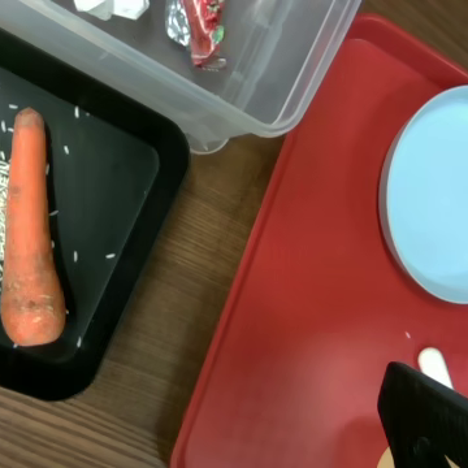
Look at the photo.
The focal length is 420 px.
| the light blue bowl near (466, 180) side-to-side offset from the jaws | 0.258 metres to the right |
| fingertip-to-carrot near (31, 291) lateral offset | 0.086 metres to the left |
| axial distance tip to the light blue bowl near (466, 180) | 0.290 metres |
| approach-axis distance from the jaw tips to the carrot near (31, 291) | 0.136 metres |
